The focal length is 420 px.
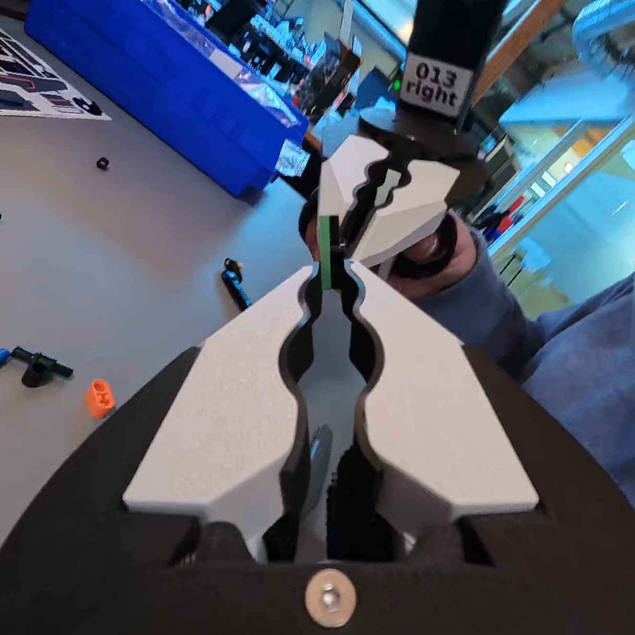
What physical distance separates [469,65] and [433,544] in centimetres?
25.1

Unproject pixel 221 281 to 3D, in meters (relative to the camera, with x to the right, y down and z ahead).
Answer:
(-0.076, -0.029, 0.340)

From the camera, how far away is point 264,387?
0.277ft

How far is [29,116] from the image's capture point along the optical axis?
326 mm

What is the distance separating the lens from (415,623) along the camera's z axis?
0.155 feet

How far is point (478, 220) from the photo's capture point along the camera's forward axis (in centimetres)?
199.4

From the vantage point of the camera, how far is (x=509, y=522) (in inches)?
2.38

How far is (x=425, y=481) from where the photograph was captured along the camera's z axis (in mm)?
66

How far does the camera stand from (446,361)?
90 mm

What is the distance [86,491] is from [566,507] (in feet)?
0.241

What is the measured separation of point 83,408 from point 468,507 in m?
0.178

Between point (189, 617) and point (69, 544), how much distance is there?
0.023 meters

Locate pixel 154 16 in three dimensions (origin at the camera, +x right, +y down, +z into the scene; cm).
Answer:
(-15.6, -29.1, 40.5)

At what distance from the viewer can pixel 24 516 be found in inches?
2.53

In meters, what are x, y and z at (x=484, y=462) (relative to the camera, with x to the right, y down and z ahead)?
(0.028, 0.024, 0.069)

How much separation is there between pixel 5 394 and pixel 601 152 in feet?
15.219

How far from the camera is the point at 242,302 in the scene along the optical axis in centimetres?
32.3
